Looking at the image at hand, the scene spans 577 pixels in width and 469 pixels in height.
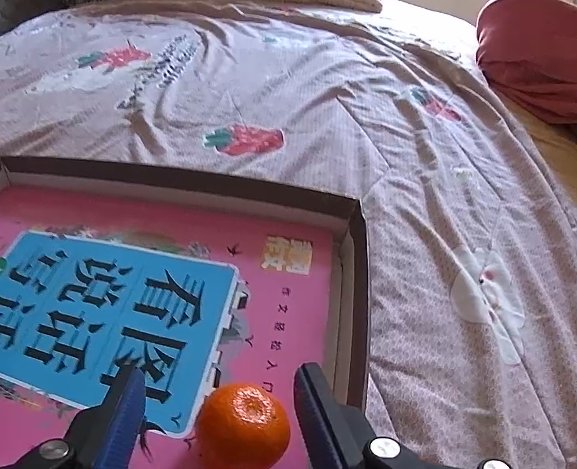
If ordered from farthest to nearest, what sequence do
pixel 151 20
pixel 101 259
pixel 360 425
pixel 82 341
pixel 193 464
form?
pixel 151 20 → pixel 101 259 → pixel 82 341 → pixel 193 464 → pixel 360 425

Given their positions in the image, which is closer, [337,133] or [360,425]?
[360,425]

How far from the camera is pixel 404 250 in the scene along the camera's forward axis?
277mm

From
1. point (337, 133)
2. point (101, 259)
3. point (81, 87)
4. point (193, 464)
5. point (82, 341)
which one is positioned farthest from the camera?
point (81, 87)

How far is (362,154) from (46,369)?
0.315 meters

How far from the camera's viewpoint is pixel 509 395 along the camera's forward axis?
192 mm

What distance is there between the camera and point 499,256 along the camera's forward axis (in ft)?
0.931

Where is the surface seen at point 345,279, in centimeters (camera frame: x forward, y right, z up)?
(23.6, 3.5, -2.7)

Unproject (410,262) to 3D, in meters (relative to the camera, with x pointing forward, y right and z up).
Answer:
(0.268, 0.087, -0.018)

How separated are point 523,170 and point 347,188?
0.741ft

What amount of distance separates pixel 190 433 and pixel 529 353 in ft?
0.720

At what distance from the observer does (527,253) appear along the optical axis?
11.67 inches

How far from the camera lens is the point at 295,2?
947 mm

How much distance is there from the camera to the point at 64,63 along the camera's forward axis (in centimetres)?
47.5

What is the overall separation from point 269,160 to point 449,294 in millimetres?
188

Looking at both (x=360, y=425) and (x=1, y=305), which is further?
(x=1, y=305)

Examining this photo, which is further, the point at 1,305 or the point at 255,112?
the point at 255,112

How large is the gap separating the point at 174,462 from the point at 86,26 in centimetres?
78.5

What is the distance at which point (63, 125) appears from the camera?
350mm

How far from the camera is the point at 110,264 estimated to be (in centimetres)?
22.8

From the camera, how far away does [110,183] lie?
0.276m

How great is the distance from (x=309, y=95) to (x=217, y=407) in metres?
0.380

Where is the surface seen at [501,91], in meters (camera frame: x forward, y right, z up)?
(0.611, 0.401, 0.268)
